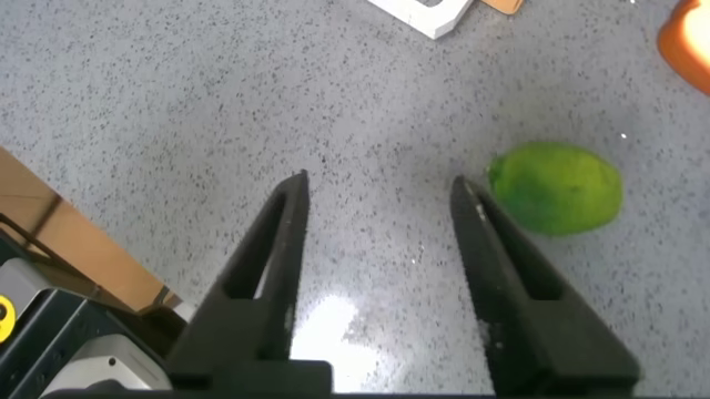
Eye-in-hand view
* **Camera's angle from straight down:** 9°
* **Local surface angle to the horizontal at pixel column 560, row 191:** 11°
